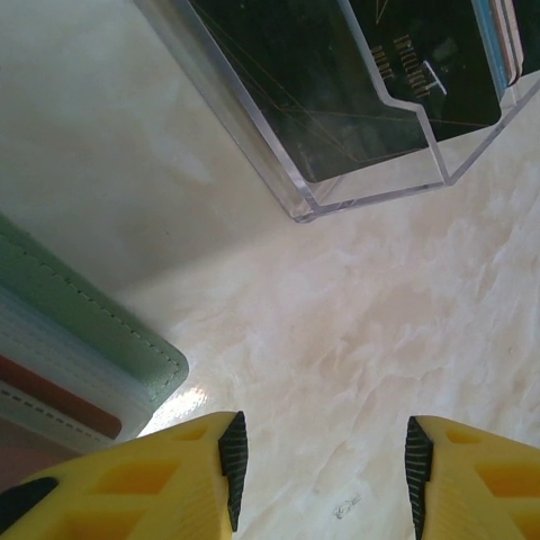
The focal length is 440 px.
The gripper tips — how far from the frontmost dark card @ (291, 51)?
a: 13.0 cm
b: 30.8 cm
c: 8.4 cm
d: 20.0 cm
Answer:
c
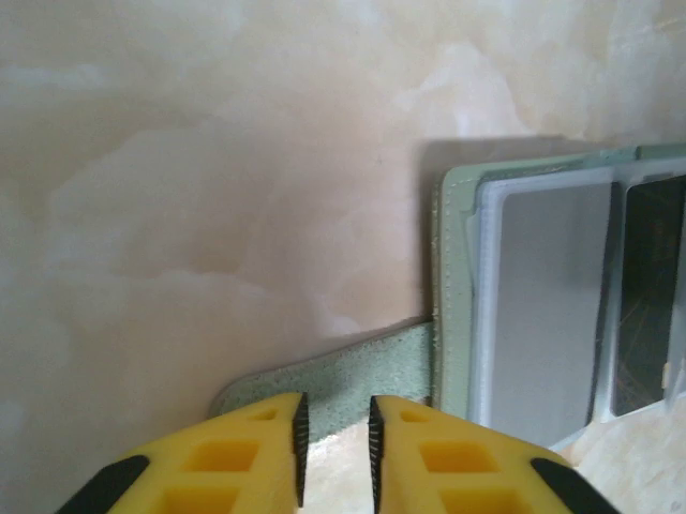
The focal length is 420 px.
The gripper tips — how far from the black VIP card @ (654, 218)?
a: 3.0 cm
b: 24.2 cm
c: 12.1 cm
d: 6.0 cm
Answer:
c
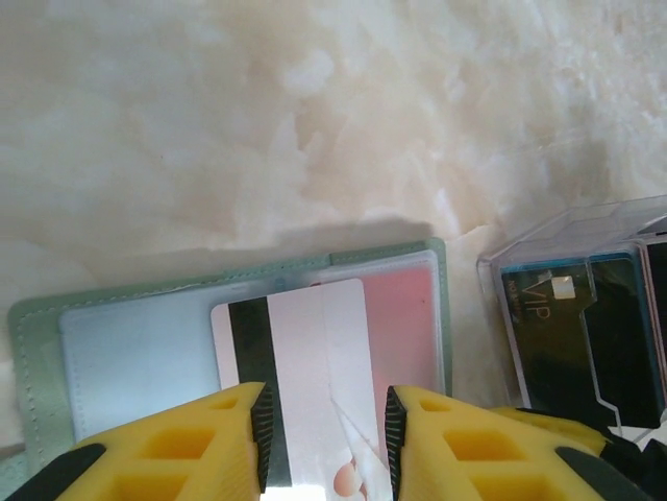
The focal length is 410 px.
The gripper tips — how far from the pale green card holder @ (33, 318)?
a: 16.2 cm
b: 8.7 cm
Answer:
b
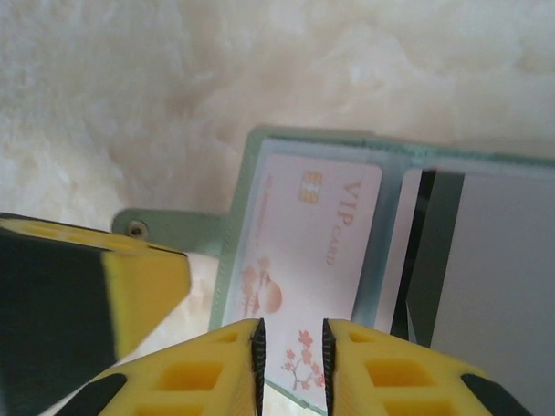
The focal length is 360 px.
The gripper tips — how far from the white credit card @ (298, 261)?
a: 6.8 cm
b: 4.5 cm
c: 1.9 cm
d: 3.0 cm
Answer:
b
